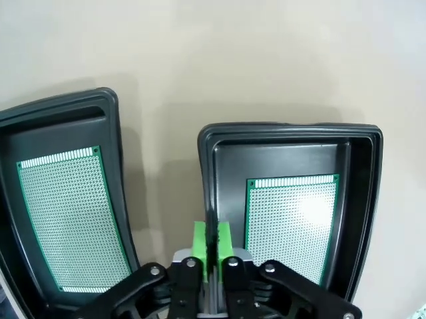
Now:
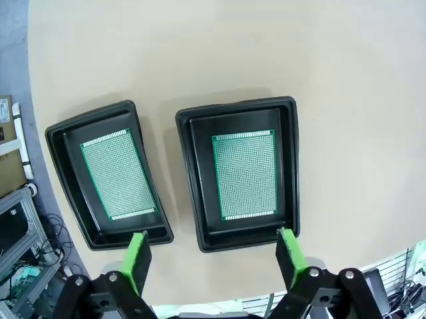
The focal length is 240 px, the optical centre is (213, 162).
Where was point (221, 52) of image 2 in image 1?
[276, 43]
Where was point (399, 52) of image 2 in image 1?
out of view
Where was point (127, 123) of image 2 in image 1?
[97, 136]
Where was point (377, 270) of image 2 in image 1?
out of view
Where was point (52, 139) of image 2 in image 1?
out of view
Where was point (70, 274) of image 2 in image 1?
hidden
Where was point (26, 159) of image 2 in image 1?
out of view
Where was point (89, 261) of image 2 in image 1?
out of view
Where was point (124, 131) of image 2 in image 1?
[90, 150]
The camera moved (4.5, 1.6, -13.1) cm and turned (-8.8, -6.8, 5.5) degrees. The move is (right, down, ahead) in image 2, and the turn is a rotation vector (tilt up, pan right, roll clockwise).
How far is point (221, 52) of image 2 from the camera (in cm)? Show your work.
In image 1: (276, 43)
Lens distortion: too large to triangulate
Depth ≈ 26.9 cm
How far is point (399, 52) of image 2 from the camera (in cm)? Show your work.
In image 1: out of view, so can't triangulate
Depth ≈ 26.3 cm
